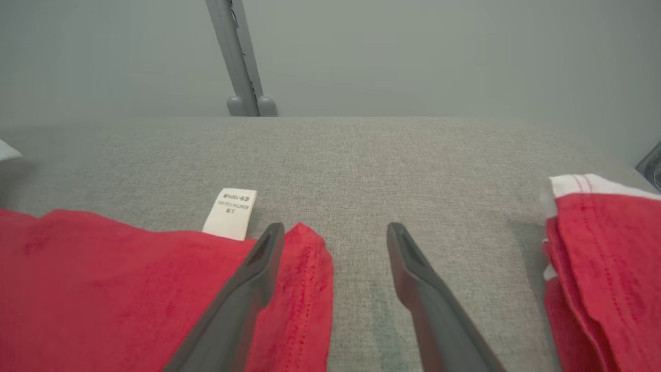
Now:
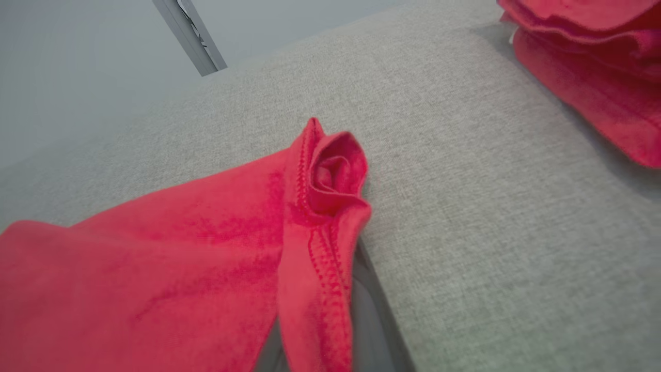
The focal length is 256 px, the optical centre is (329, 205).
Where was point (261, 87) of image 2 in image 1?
[273, 195]
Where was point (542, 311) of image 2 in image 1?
out of view
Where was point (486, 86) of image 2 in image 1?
[502, 337]
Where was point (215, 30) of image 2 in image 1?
[259, 45]
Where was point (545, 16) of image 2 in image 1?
[592, 316]
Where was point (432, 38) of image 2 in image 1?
[466, 215]
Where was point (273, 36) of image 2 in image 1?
[315, 71]
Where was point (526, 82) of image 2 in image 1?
[544, 350]
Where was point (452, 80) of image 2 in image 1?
[470, 306]
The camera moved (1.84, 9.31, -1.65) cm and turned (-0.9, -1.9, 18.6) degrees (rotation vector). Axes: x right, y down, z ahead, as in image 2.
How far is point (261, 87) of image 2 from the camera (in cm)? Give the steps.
Match in image 1: (273, 195)
Lens distortion: small
Corrected for the turn = (273, 195) rotated by (0.9, 1.9, -18.6) degrees = (281, 208)
Disparity in y = 208 − 87 = 121 px
Pixels from centre = 208 − 205 = 3 px
Depth = (focal length × move down − pixels from centre × move ahead) ÷ disparity = (256 × 9.31 − 3 × (-1.65)) ÷ 121 = (2383.36 − (-4.95)) ÷ 121 = 2388.31 ÷ 121 = 19.7 cm
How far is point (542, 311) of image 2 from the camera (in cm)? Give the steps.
Match in image 1: out of view, so can't triangulate
Estimated depth ≈ 7.2 cm
